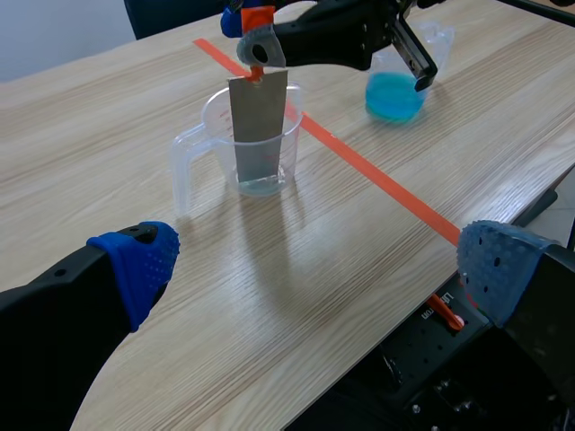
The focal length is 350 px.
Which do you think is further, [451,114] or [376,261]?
[451,114]

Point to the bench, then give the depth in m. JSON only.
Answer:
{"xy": [109, 135], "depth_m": 0.443}

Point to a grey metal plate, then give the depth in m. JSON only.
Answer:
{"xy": [260, 127], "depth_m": 0.297}

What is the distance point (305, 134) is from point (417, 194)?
0.507 ft

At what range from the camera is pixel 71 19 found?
0.96m

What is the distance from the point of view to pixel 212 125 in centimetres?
33.7

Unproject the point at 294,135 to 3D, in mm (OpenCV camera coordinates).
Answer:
(4, -80, 321)

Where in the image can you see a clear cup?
[215, 135]

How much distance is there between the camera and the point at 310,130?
1.452 feet

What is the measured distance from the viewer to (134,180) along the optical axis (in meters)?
0.40

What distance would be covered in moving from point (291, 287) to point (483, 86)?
418mm

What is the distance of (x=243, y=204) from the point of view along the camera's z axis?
37.2 cm

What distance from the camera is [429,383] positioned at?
44.9cm

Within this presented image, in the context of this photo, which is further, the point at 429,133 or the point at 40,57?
the point at 40,57

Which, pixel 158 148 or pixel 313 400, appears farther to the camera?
pixel 158 148

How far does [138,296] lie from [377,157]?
1.186 ft

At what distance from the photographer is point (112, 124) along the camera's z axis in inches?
17.96

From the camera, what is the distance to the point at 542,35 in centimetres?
59.2

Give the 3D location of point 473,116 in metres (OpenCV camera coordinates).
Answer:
(0.240, -0.140, 0.458)

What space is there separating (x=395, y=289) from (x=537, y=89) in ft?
1.32
